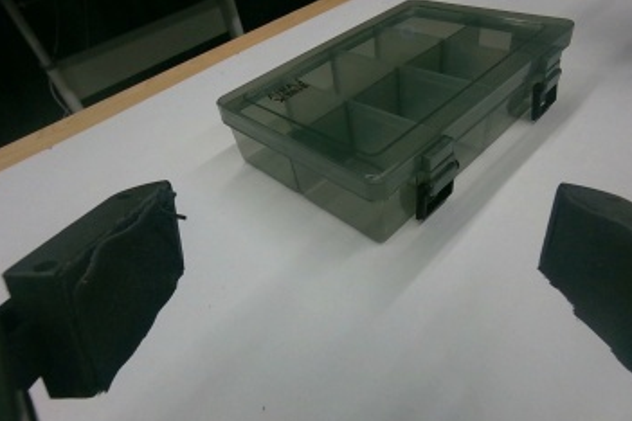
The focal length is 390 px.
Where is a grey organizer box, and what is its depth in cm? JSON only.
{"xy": [364, 121], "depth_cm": 22.6}
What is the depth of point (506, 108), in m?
0.24
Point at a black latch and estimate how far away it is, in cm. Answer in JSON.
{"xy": [546, 89], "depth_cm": 24.3}
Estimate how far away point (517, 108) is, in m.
0.25
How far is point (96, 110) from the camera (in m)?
0.41
